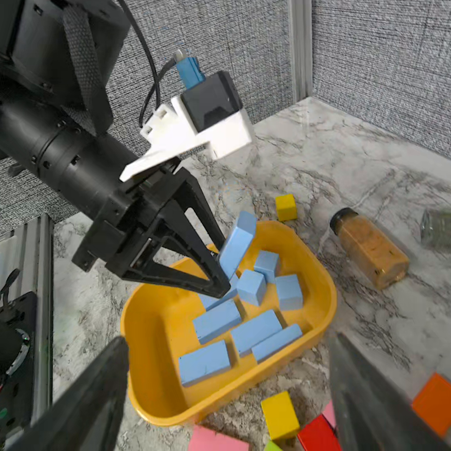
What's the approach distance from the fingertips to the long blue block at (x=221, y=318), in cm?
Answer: About 20.3 cm along the axis.
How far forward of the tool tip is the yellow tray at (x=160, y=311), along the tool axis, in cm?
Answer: The yellow tray at (x=160, y=311) is 22.8 cm ahead.
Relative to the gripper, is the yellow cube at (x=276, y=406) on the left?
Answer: No.
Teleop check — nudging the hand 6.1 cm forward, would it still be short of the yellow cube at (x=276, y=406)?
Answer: Yes.
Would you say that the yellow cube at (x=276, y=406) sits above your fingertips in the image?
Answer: No.
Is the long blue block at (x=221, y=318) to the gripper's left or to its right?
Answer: Left, that's it.
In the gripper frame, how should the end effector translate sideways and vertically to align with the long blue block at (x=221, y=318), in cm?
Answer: Go 1.3 cm to the left and 21.9 cm down.
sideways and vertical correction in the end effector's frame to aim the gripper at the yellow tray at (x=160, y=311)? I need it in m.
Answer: The sideways and vertical offset from the gripper's axis to the yellow tray at (x=160, y=311) is 0.102 m to the left and 0.235 m down.
